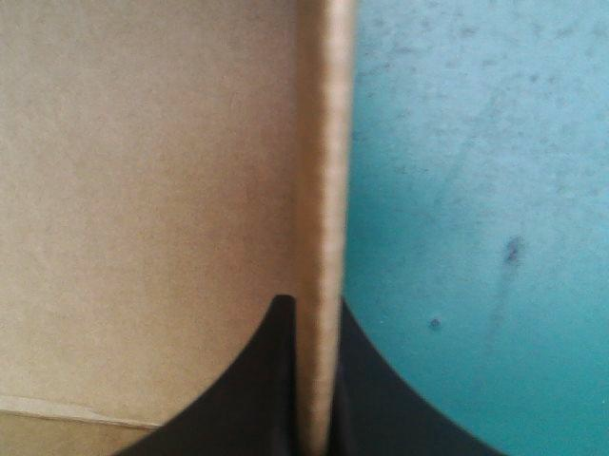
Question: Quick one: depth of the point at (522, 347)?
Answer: around 17.3 centimetres

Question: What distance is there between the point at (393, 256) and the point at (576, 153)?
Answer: around 6.8 centimetres

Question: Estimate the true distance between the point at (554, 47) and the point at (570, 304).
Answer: around 8.8 centimetres

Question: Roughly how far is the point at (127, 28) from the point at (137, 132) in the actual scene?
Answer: around 3.2 centimetres

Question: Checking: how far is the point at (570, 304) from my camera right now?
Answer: around 16.7 centimetres

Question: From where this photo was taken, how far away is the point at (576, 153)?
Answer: around 15.5 centimetres

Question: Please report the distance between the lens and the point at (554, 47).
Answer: around 14.7 centimetres

